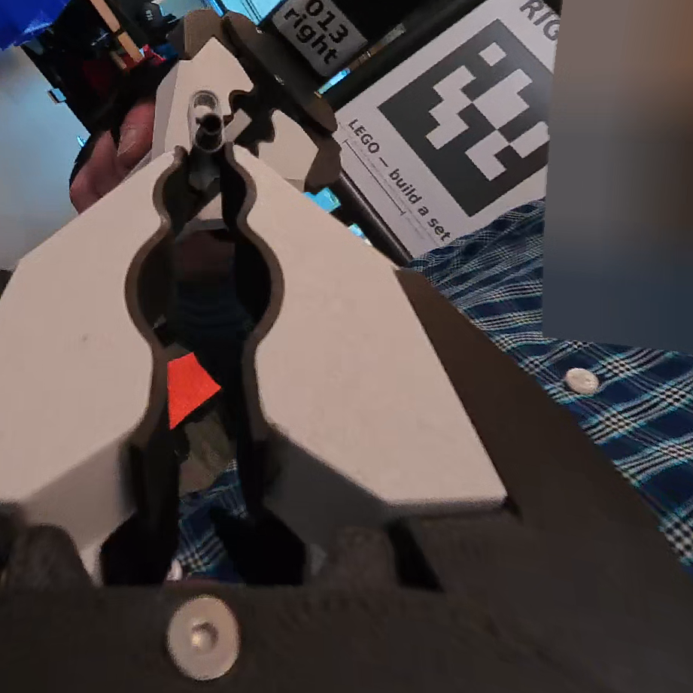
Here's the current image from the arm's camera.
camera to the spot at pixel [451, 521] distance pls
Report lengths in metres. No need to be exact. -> 0.07 metres
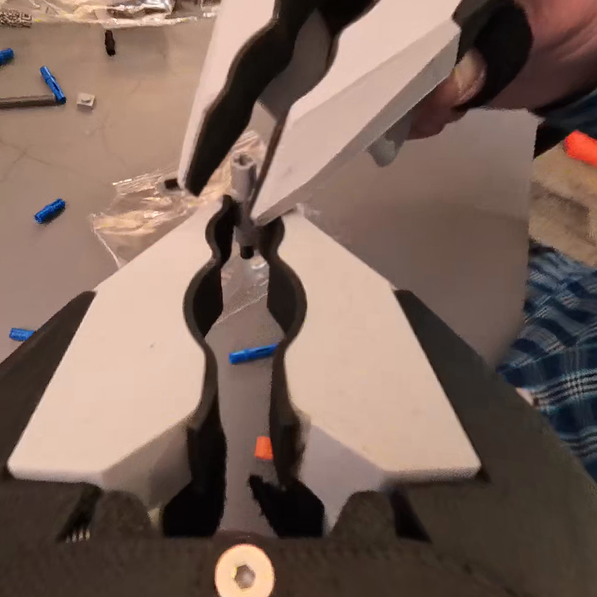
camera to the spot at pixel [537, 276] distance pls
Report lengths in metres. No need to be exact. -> 0.35 metres
